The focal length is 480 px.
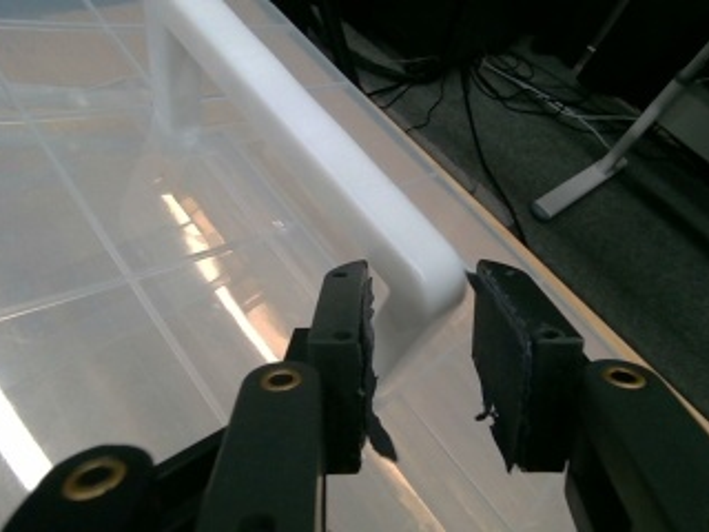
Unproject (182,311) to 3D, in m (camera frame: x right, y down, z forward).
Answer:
(-0.111, 0.029, 0.319)

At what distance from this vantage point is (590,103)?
1787 mm

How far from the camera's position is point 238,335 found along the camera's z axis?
1.044 ft

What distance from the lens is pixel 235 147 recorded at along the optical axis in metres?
0.404

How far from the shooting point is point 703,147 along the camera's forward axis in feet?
4.376

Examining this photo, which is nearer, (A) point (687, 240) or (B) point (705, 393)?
(B) point (705, 393)

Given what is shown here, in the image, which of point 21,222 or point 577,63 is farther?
point 577,63

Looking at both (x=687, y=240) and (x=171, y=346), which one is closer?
(x=171, y=346)

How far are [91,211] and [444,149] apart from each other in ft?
4.177

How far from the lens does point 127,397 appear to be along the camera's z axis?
296 millimetres

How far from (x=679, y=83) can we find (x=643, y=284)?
0.568 meters

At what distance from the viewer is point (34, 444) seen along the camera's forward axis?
277 mm

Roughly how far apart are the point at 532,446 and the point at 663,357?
1.430m

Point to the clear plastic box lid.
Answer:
[80,253]

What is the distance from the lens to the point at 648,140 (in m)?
1.741

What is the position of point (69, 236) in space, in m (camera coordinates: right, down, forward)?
(-0.188, -0.020, 0.329)

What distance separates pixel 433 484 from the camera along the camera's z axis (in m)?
0.307

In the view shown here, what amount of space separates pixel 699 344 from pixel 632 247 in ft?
1.097
